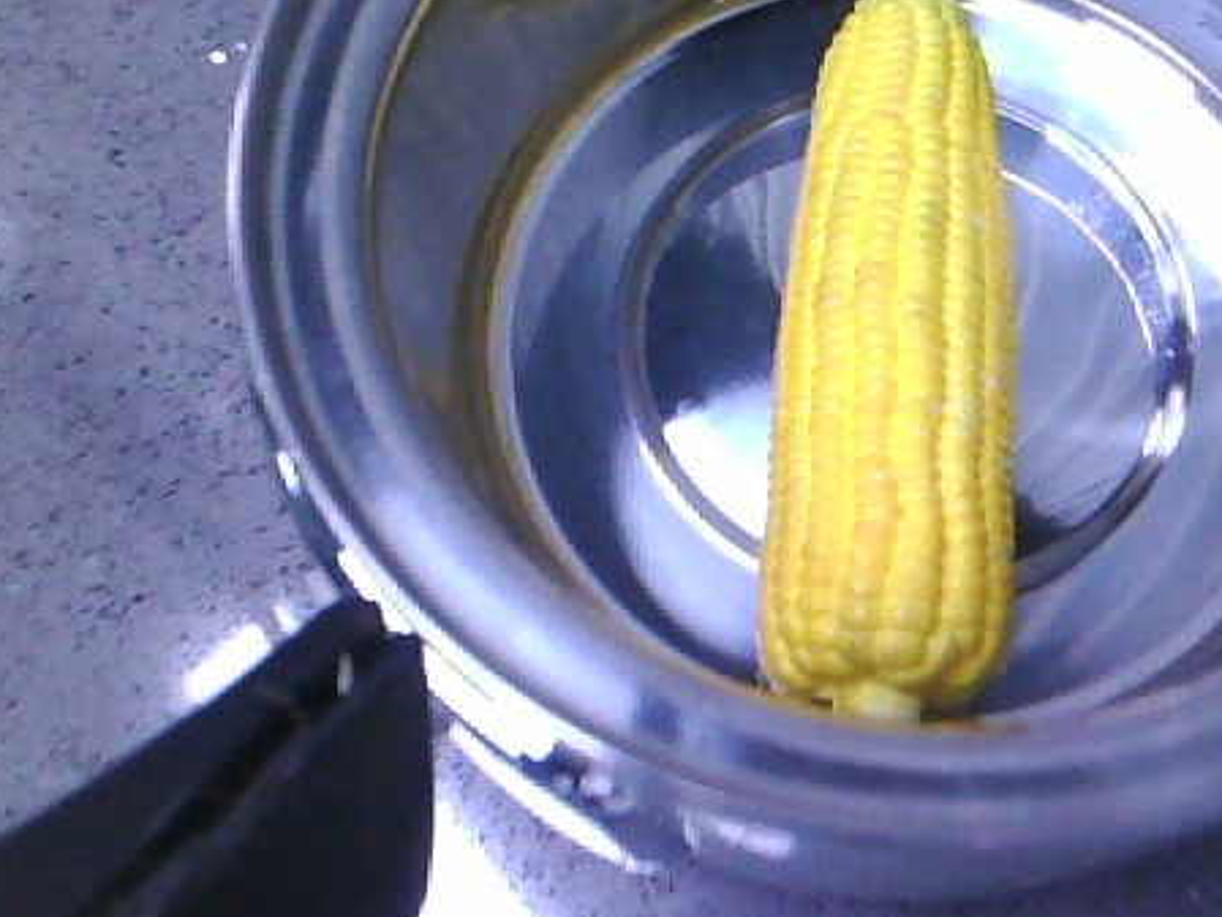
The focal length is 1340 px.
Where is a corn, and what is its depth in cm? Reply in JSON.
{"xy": [885, 540], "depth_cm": 23.4}
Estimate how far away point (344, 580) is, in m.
0.20
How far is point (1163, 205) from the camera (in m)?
0.31
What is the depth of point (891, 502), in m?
0.24
